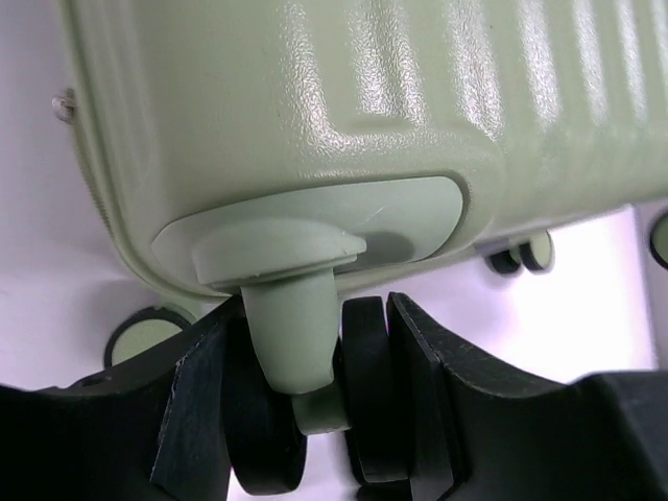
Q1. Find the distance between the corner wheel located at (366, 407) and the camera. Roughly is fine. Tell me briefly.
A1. The depth is 109 mm.

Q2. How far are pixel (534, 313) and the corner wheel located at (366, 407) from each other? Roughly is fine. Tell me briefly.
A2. roughly 443 mm

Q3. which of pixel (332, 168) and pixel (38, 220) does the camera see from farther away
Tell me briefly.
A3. Pixel (38, 220), it's more distant.

